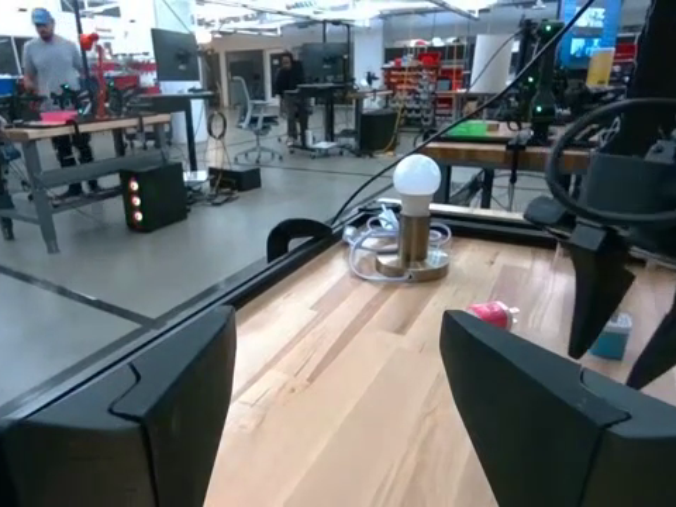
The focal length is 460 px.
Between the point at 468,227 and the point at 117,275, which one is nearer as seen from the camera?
the point at 468,227

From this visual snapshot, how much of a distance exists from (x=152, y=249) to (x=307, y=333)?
2.58 metres

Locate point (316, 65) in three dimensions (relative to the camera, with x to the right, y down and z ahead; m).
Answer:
(-0.234, -1.942, 4.717)

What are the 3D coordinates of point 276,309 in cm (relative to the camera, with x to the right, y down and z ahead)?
(-7.2, 6.4, 52.3)

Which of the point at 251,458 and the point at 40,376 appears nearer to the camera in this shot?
the point at 251,458

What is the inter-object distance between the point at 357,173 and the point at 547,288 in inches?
166.49

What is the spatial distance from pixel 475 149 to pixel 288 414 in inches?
47.72

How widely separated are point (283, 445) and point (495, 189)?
233.9cm

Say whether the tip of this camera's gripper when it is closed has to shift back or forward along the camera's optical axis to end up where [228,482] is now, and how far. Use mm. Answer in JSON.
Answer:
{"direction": "forward", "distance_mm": 184}

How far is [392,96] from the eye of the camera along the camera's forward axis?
4603mm

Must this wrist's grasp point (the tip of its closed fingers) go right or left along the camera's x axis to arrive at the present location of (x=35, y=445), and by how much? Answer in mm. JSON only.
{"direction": "left", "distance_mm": 25}

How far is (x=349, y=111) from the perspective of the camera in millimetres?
5061

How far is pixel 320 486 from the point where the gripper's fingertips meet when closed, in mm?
226

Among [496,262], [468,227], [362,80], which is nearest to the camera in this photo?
[496,262]

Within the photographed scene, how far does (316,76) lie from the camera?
15.626ft

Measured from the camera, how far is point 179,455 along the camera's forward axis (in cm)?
6.7

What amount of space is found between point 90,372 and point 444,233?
1.840ft

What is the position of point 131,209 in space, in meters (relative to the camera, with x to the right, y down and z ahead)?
(-1.471, -0.317, 3.131)

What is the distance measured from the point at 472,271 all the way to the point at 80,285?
2298mm

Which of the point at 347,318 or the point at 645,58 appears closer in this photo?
the point at 347,318

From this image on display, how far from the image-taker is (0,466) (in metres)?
0.03

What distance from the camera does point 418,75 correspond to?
178.42 inches

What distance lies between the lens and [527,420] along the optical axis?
0.08 metres

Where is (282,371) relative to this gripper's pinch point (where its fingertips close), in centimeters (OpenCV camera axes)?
(-5.1, 8.6, 30.0)

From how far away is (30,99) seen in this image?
8.674 ft

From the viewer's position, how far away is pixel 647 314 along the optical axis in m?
0.51

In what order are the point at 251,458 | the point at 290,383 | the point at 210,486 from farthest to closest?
the point at 290,383 → the point at 251,458 → the point at 210,486
